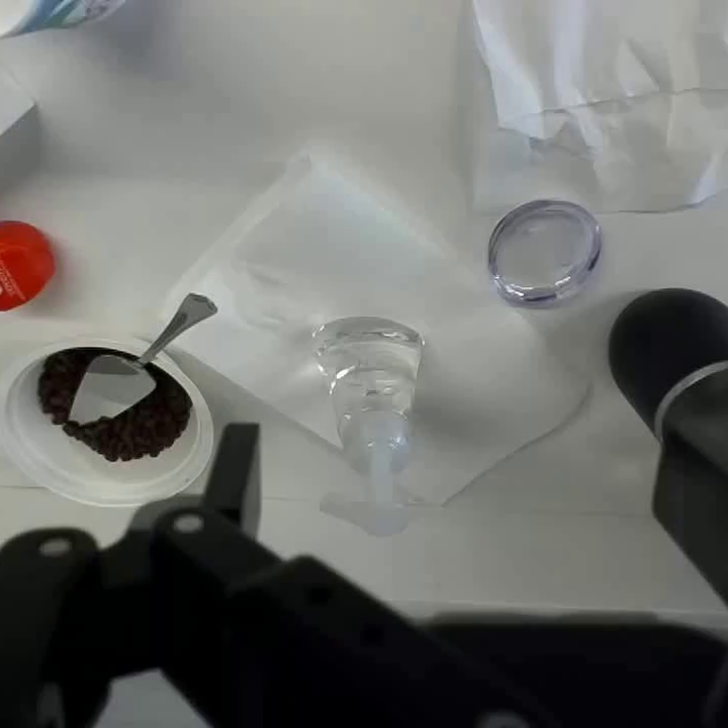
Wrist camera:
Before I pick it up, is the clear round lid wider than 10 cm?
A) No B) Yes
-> A
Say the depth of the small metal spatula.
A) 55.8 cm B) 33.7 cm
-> A
